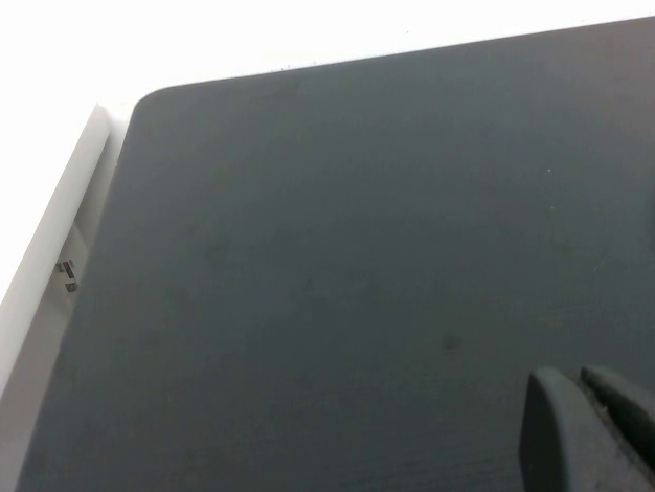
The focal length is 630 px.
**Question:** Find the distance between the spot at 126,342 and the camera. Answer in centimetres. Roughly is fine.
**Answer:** Close to 32 cm.

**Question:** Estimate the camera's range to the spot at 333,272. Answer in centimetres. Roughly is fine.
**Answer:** Roughly 35 cm.

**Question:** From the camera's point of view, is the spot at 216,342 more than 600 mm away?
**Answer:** No

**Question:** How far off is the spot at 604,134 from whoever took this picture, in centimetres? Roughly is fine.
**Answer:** About 42 cm.

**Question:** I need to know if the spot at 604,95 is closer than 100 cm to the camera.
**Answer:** Yes

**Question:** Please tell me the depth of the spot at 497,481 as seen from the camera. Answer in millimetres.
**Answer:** I'd estimate 250 mm.

